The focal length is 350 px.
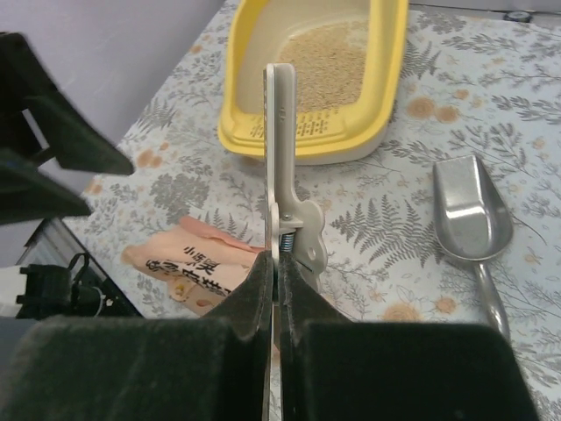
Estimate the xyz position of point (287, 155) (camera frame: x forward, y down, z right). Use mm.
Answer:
(153, -26, 3)

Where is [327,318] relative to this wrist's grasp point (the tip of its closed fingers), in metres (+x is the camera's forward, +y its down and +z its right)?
(-0.072, 0.004, 0.012)

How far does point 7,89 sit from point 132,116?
0.668m

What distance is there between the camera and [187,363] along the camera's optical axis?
3.2 centimetres

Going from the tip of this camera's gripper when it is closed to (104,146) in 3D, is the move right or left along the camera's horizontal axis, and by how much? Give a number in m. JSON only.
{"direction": "left", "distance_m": 0.132}

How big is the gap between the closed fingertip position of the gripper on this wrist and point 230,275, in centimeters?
21.2

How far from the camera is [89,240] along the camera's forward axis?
726 mm

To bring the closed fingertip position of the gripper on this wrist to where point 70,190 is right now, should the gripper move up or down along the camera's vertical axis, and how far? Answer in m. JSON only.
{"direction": "up", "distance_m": 0.034}

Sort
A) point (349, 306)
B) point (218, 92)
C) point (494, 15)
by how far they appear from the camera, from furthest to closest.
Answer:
1. point (218, 92)
2. point (494, 15)
3. point (349, 306)

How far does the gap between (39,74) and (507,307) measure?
1.618 ft

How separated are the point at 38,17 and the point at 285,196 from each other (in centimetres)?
77.6

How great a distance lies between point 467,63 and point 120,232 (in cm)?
68.6

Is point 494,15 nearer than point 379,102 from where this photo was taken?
No

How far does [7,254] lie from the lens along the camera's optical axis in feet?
2.590

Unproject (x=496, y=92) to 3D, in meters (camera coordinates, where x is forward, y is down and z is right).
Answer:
(0.478, -0.171, 0.303)

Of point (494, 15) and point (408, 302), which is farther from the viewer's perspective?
point (494, 15)

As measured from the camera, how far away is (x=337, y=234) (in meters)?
0.499

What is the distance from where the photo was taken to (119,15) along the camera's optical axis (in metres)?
0.750

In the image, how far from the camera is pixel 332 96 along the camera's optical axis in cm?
57.0

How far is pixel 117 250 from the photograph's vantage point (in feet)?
2.232

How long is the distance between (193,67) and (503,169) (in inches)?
26.83

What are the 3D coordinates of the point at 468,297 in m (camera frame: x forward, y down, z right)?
(0.401, 0.098, 0.220)

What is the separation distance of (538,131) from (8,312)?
0.778 m

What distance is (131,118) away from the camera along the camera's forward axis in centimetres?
86.5

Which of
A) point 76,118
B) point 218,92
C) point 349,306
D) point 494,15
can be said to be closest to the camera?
point 76,118

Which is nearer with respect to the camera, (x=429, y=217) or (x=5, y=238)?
(x=429, y=217)

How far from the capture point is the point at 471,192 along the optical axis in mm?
439
